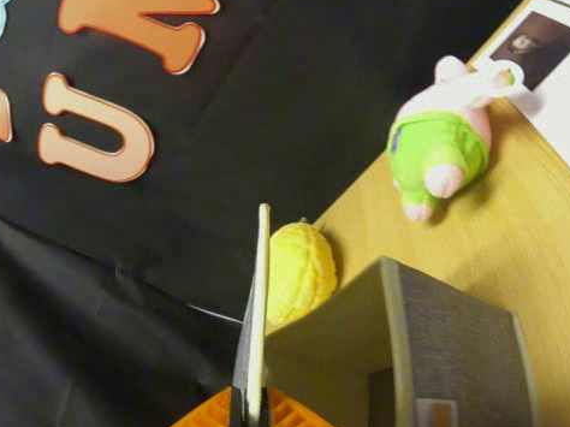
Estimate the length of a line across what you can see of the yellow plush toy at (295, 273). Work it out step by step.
True size ≈ 10.2 cm
Endpoints: (269, 272), (335, 276)
Apparent size = √((335 - 269)² + (276 - 272)²) = 66 px
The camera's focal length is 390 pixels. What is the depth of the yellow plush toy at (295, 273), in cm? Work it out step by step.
Distance = focal length · true size / apparent size = 390 · 10.2 / 66 = 60.3 cm
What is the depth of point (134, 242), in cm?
111.0
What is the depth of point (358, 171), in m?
0.804
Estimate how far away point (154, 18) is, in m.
0.611
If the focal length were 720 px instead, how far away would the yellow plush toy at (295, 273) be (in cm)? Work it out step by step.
Distance = focal length · true size / apparent size = 720 · 10.2 / 66 = 111.3 cm
